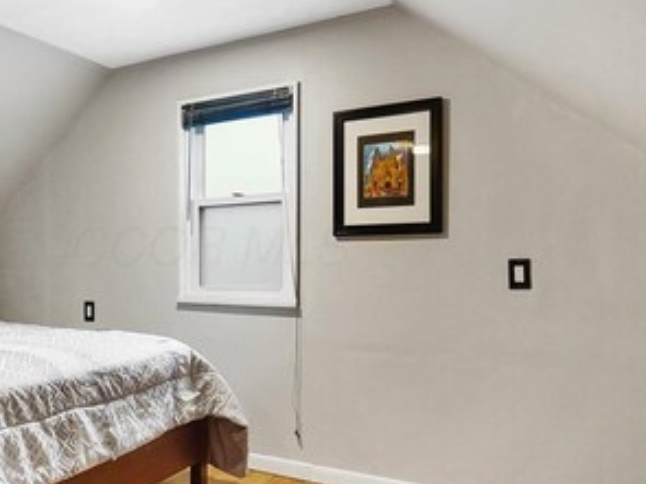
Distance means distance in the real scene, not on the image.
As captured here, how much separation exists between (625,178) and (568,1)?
1.23m

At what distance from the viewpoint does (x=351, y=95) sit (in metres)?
3.18

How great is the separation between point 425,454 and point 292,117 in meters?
1.77

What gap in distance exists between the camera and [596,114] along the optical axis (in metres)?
2.63

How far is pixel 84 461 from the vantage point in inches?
81.2

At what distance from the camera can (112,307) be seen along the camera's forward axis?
372cm

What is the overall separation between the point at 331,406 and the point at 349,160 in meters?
1.22

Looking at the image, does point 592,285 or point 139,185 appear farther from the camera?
point 139,185

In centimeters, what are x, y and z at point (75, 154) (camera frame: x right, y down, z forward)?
(-163, -58, 387)

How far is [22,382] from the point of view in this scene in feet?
6.34

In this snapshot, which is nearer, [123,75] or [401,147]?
[401,147]

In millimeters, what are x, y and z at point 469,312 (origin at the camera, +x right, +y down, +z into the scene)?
(620, 312, 2952)

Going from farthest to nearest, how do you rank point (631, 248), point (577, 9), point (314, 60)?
1. point (314, 60)
2. point (631, 248)
3. point (577, 9)

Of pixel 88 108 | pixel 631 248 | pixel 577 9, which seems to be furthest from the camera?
pixel 88 108

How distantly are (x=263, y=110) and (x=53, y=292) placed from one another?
1.87 metres

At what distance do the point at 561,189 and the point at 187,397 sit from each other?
181 centimetres

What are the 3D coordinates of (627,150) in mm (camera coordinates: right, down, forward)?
(1153, -361, 2715)

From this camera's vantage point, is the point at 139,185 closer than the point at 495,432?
No

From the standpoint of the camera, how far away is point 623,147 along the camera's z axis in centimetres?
272

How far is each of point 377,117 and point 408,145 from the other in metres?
0.21

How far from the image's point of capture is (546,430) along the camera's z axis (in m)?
2.83

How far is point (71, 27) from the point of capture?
3084 mm

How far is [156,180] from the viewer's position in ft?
11.9
